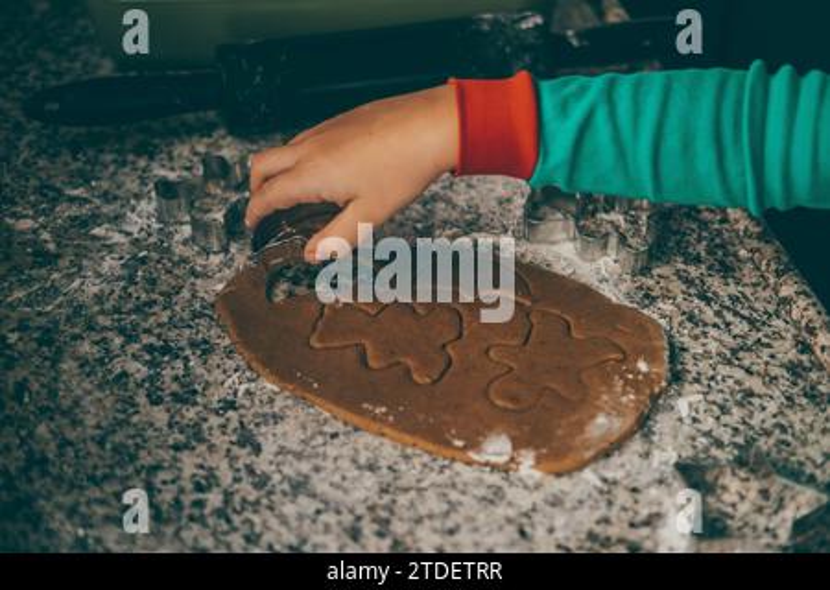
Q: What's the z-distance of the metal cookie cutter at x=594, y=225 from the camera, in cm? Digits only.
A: 84.8
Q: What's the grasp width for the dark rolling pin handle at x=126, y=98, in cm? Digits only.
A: 3.0
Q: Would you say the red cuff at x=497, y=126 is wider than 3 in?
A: nope
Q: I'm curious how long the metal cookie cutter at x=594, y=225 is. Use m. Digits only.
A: 0.078
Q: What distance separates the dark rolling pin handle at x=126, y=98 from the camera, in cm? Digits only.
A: 91.3
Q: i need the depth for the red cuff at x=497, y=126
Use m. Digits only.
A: 0.771
